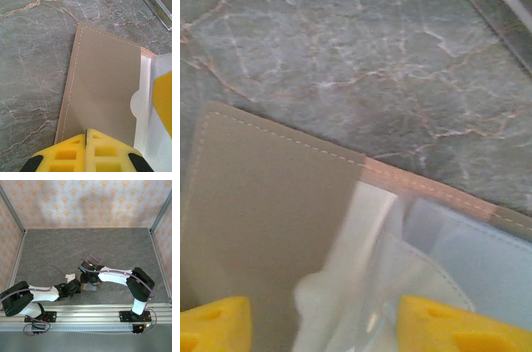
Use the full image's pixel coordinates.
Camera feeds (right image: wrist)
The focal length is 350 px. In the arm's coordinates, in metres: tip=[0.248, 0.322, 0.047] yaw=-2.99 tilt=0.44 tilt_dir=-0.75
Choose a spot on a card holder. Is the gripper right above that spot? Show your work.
Card holder: pixel (257, 209)
Spot straight below the gripper: (346, 272)
Offset right in the picture ≈ -0.033 m
Offset up in the picture ≈ 0.020 m
Picture right, in the arm's axes = (cos(yaw), sin(yaw)) = (cos(-2.99), sin(-2.99)) = (-0.989, -0.151)
Picture up, in the arm's axes = (-sin(yaw), cos(yaw)) = (0.151, -0.989)
Move = offset right × picture right + offset up × picture up = -0.033 × (-0.989, -0.151) + 0.020 × (0.151, -0.989) = (0.036, -0.015) m
New position = tip + move = (0.248, 0.322) + (0.036, -0.015) = (0.284, 0.307) m
Length of the move = √(0.036² + (-0.015)²) = 0.039 m
Lined up (within 0.02 m)? 0.039 ≥ 0.02, so no
